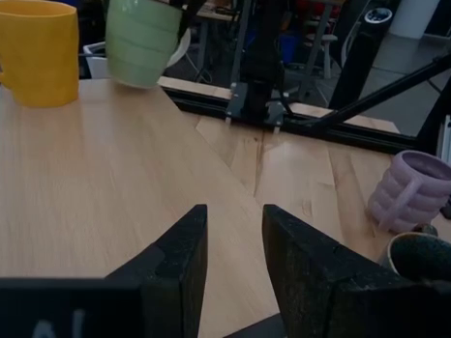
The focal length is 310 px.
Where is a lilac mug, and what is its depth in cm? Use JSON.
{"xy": [416, 186], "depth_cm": 41.1}
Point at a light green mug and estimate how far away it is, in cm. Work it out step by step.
Pixel: (145, 48)
Endpoints: (105, 39), (189, 39)
Size in pixels = 189 − 105 = 84 px
True size ≈ 10.2 cm
Depth = focal length × true size ÷ size in pixels = 310 × 10.2 ÷ 84 = 37.6 cm
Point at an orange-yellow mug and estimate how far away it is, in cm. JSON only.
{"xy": [29, 25], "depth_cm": 29.5}
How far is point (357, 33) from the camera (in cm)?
165.0
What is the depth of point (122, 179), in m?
0.260
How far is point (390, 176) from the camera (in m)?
0.456
